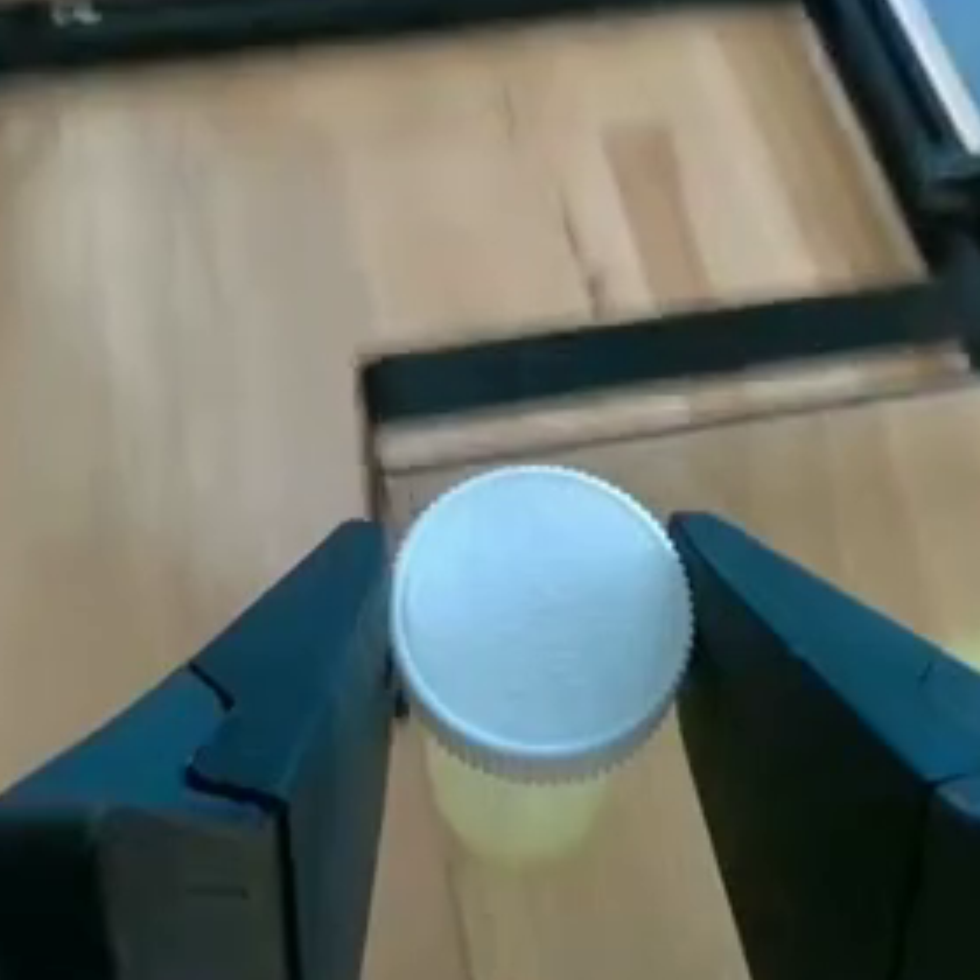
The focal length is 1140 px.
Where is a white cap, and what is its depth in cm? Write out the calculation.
Pixel: (537, 565)
Edges: (542, 467), (542, 778)
Size in the image = 778 - 467 = 311 px
Real size ~ 2.6 cm
Distance from the camera = focal length * real size / size in the image = 1140 * 2.6 / 311 = 9.5 cm
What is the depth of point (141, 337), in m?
0.351
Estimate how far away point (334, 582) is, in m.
0.089
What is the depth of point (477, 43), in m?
0.417
